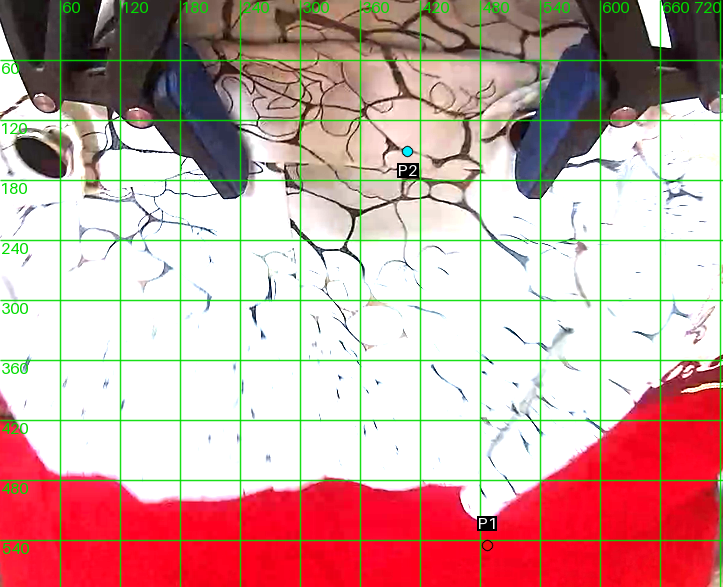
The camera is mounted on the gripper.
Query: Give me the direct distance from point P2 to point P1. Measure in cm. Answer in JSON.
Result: {"value_cm": 42.6}
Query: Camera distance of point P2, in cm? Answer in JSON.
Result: {"value_cm": 11.6}
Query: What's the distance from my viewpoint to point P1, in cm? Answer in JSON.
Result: {"value_cm": 34.3}
